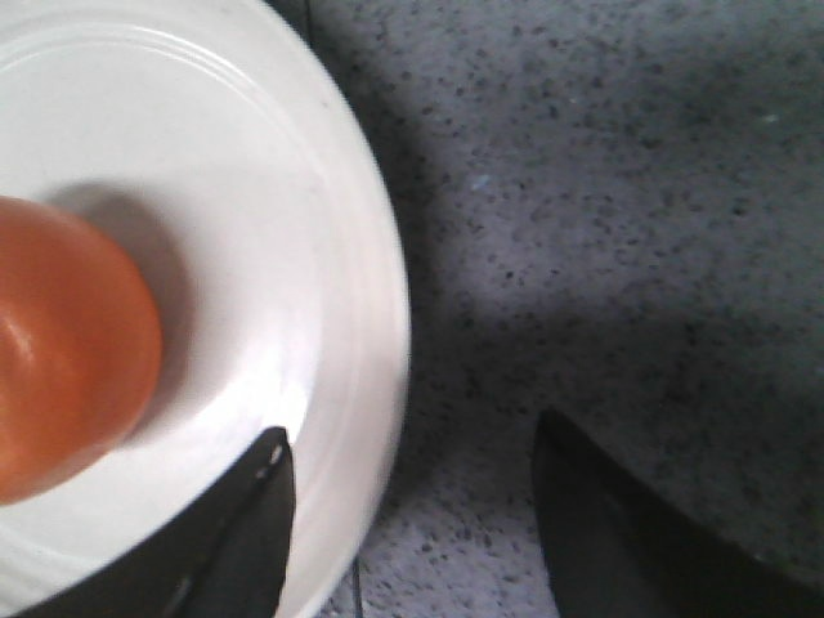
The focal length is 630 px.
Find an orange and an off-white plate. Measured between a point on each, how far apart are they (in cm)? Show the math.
Orange: at (79, 314), depth ≈ 14.0 cm
Off-white plate: at (184, 122), depth ≈ 18.3 cm
Offset across the image ≈ 5.4 cm
Depth offset = 18.3 − 14.0 = 4.3 cm
Total distance = √(offset across the image² + depth offset²) = √(5.4² + 4.3²) = 6.9 cm
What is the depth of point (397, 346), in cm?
14.2
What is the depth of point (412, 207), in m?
0.170
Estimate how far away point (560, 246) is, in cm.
16.1
